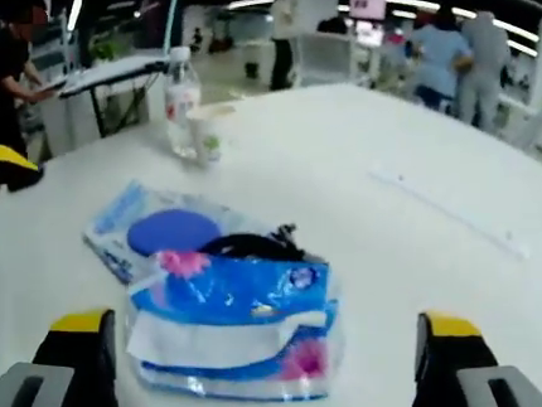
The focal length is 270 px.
What depth does the camera see the surface at column 274, row 100 at? Answer: Around 72.1cm.
In this picture, how far from the camera is the surface at column 414, row 226? Answer: Around 29.3cm.
What distance is there between the surface at column 414, row 226 and the surface at column 230, row 91? Answer: Around 384.1cm.
Give me the range from the camera to the surface at column 390, row 73. Answer: Around 388.5cm.
Checking: how far is the surface at column 255, row 281 from my camera right now? Answer: Around 18.9cm.
How far is the surface at column 488, row 245 from where the picture was taken? Answer: Around 25.8cm.
